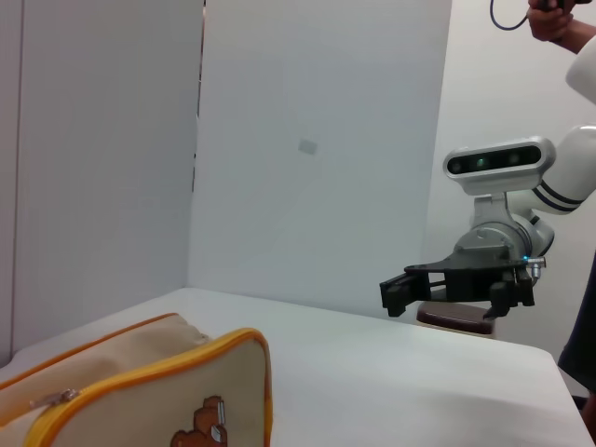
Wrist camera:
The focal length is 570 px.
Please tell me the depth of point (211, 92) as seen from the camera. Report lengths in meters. Approx. 0.990 meters
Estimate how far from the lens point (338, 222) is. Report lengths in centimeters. Approx. 94.6 centimeters
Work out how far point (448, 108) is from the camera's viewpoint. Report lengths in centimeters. Approx. 215.0 centimeters
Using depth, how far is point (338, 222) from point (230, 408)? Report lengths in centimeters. Approx. 61.2 centimeters
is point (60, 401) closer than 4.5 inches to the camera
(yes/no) No
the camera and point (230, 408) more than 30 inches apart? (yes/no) No
